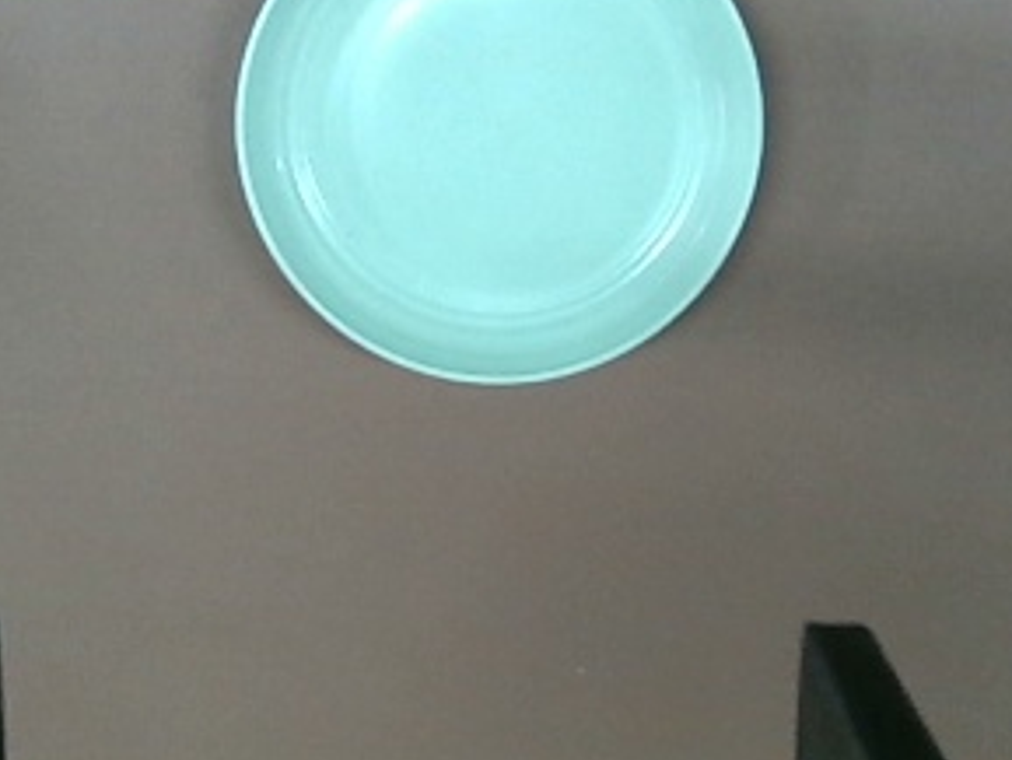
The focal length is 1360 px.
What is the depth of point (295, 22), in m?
0.518
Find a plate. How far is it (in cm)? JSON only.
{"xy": [495, 99], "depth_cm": 53.3}
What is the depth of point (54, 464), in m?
0.567
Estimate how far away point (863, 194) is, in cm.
54.2
